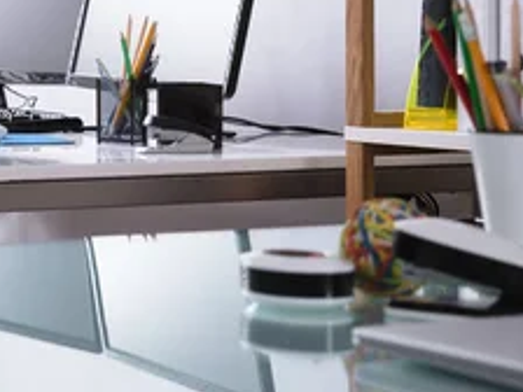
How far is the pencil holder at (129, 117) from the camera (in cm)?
259.4
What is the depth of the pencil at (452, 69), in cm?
113.4
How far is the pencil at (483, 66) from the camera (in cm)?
111.3
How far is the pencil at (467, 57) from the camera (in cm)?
111.5
